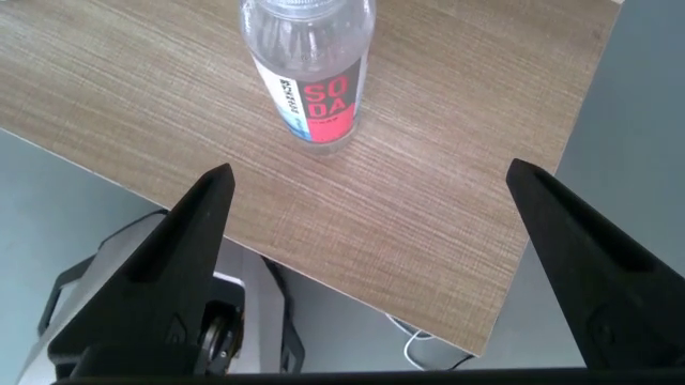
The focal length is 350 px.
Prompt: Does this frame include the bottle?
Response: Yes.

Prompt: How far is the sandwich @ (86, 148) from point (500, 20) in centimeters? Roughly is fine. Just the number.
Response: No sandwich in view.

